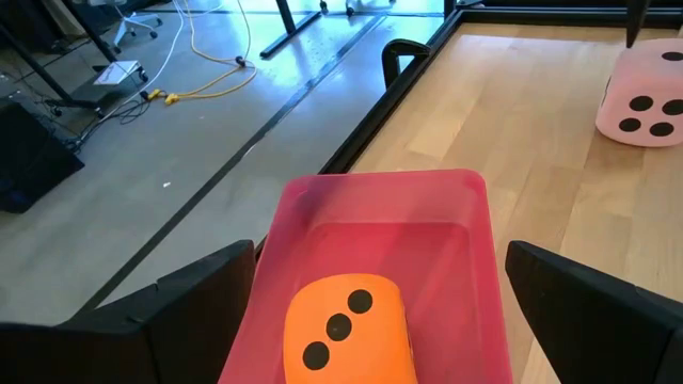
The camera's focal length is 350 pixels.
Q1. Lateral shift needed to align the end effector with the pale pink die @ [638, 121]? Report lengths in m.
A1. Right 0.300m.

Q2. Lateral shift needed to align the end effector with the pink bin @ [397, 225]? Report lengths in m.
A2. Right 0.047m.

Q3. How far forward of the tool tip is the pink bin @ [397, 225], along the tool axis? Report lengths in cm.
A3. 24.9cm.

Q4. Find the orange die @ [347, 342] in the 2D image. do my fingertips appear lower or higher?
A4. Higher.

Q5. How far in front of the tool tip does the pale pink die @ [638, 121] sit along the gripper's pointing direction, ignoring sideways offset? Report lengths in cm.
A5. 27.1cm.

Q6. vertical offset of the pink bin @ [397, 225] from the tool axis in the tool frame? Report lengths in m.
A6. Down 0.105m.

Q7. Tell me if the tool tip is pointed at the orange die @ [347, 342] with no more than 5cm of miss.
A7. No.

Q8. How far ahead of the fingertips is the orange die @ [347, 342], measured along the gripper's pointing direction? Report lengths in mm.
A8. 72mm.

